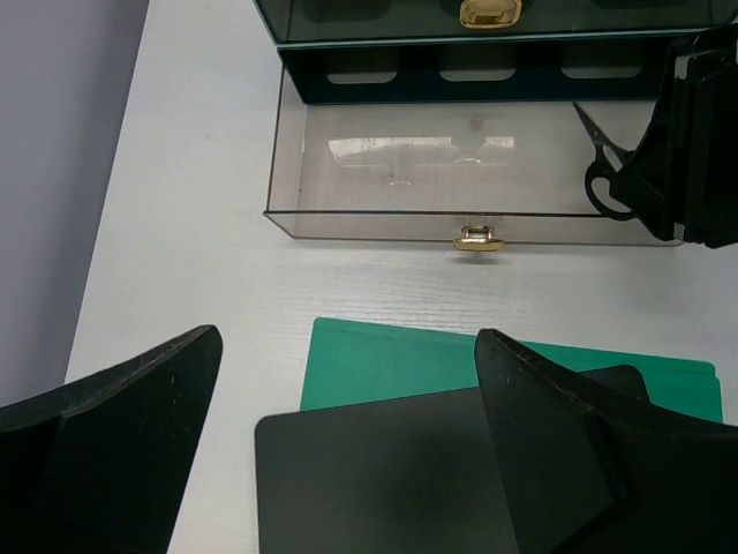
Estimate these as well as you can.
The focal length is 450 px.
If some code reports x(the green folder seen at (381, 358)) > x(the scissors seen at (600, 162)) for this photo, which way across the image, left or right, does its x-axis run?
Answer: left
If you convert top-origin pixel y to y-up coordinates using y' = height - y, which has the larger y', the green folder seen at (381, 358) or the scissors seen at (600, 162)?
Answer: the scissors
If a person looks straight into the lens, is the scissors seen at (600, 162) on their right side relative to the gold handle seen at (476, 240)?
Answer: no
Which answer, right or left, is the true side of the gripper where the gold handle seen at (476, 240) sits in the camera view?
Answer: right
